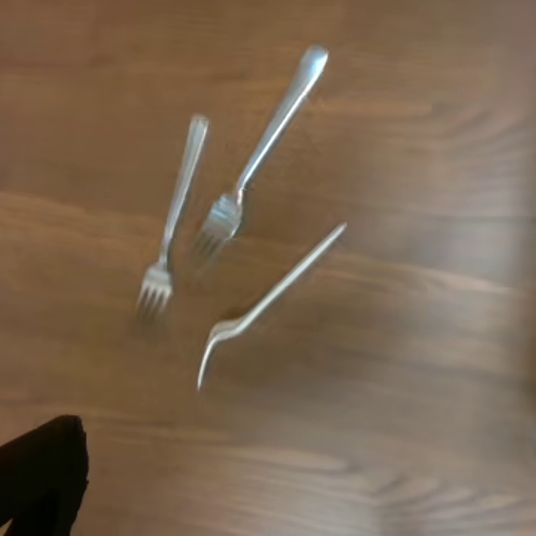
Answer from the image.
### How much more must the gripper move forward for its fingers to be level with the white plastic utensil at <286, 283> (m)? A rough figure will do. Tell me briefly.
0.26 metres ahead.

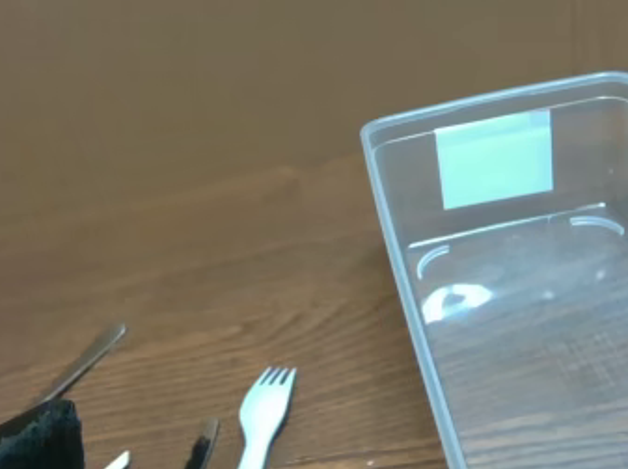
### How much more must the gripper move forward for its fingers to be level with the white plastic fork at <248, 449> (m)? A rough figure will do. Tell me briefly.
0.15 metres ahead.

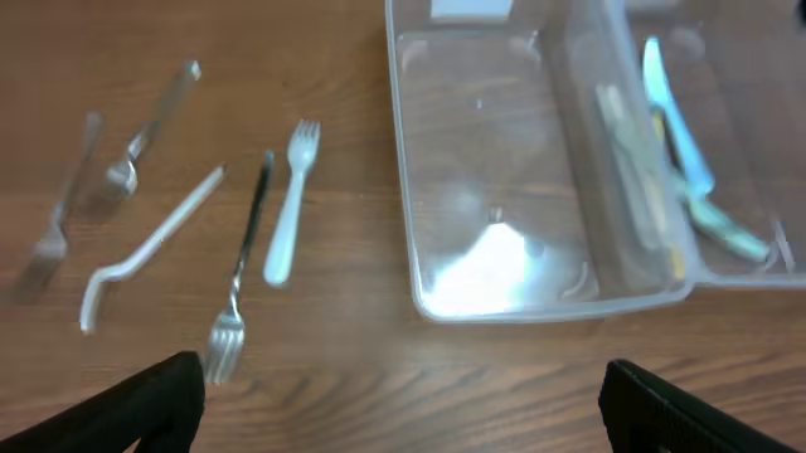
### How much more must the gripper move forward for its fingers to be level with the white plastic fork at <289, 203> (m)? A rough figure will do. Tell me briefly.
0.27 metres ahead.

